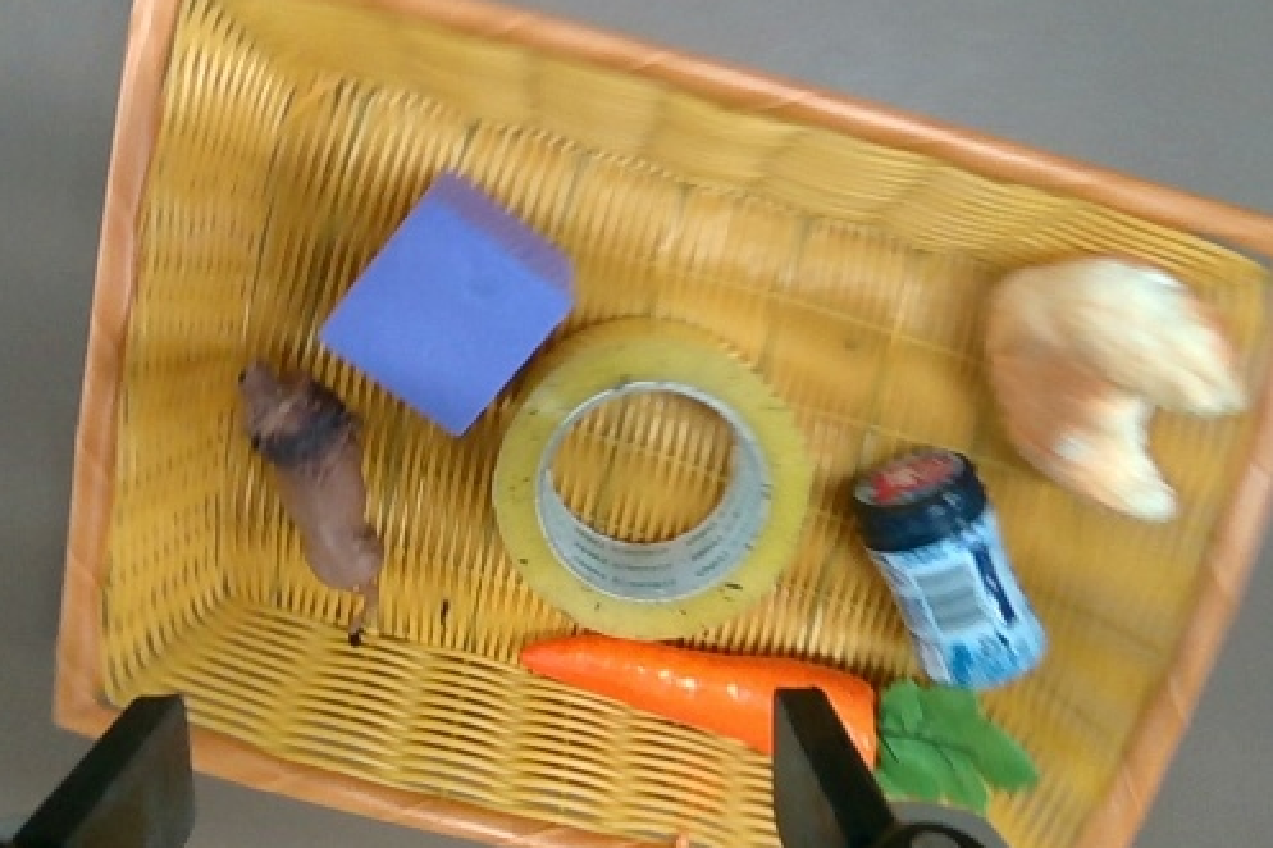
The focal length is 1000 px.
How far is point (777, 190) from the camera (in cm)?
36.1
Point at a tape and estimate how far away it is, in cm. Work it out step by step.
Position in the image: (682, 585)
Edges: (518, 413), (793, 556)
Apparent span = sqrt((793 - 518)^2 + (556 - 413)^2) = 310 px
Physical span: about 11.2 cm
Distance from the camera = focal length * physical span / apparent span = 1000 * 11.2 / 310 = 36.1 cm
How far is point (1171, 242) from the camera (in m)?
0.32
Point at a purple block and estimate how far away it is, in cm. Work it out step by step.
Position in the image: (467, 288)
Edges: (383, 251), (524, 362)
Apparent span = sqrt((524 - 383)^2 + (362 - 251)^2) = 179 px
Physical span: about 5.8 cm
Distance from the camera = focal length * physical span / apparent span = 1000 * 5.8 / 179 = 32.4 cm
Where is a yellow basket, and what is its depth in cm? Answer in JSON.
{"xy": [836, 236], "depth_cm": 37.3}
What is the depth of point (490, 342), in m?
0.33
